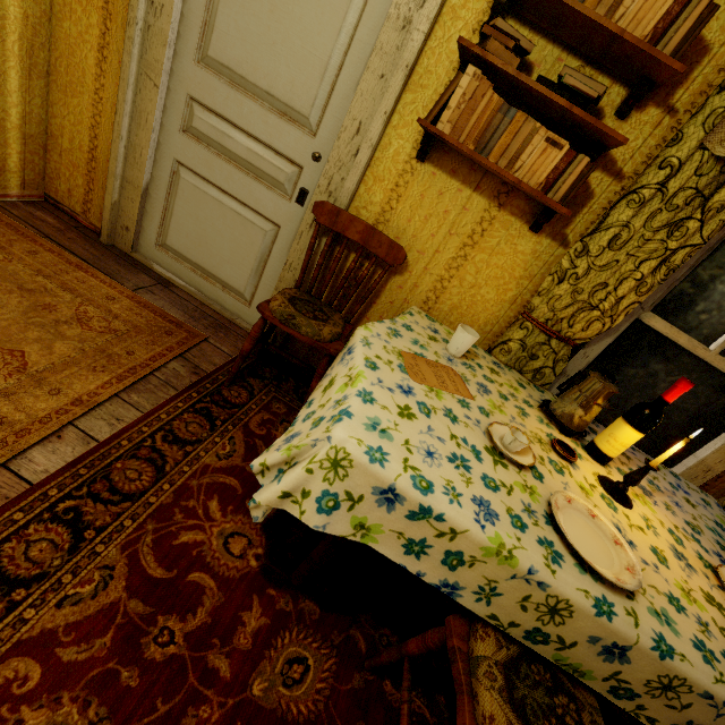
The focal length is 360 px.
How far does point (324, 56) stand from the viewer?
1.86m

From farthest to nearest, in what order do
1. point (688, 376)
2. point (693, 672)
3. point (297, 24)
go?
point (688, 376) → point (297, 24) → point (693, 672)

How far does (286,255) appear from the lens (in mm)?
2355

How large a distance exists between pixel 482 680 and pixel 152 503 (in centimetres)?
126

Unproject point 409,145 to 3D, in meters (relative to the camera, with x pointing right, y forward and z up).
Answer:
(0.24, 1.87, 1.12)

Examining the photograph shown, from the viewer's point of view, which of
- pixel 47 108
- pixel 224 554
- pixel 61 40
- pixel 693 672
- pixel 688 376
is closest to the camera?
pixel 693 672

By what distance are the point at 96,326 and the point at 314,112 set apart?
1663 mm

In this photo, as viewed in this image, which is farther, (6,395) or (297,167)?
(297,167)

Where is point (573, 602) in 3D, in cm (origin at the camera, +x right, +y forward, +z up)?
(54, 92, -61)

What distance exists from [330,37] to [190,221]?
4.47 ft

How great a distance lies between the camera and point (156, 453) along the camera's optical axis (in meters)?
1.59

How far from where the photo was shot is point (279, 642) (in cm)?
127

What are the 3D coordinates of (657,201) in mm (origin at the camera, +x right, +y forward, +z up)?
(1247, 1532, 682)

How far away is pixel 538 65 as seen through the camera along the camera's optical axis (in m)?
1.61

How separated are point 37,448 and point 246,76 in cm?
209

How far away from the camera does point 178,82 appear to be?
83.4 inches

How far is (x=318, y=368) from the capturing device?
1942 millimetres

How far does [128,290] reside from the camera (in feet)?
7.61

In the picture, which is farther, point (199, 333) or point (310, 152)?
point (199, 333)

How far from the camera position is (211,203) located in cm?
236

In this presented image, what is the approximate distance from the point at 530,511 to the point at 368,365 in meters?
0.68

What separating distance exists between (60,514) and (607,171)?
2.64 m
